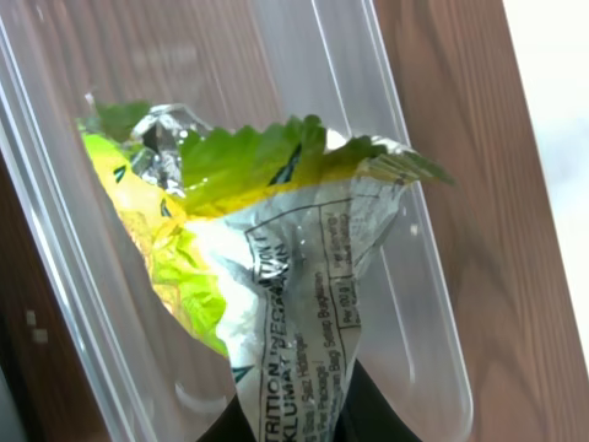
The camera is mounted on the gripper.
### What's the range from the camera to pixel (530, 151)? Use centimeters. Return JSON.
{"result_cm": 32.2}

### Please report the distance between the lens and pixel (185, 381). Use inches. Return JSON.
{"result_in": 8.8}

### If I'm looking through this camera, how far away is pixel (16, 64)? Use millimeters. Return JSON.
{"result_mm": 195}

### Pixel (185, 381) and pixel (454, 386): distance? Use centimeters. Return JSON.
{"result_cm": 19.7}

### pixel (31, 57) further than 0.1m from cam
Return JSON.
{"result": true}

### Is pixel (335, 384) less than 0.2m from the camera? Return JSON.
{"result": true}

